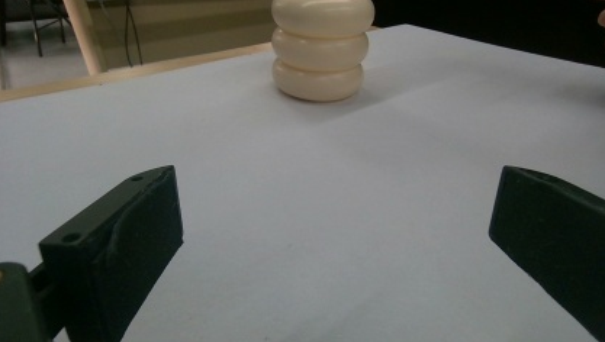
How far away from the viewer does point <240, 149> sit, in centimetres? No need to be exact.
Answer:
approximately 26 cm
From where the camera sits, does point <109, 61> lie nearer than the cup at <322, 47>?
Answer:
no
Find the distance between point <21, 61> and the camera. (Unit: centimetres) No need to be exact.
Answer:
approximately 230 cm
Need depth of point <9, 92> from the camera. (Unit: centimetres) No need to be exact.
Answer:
approximately 36 cm
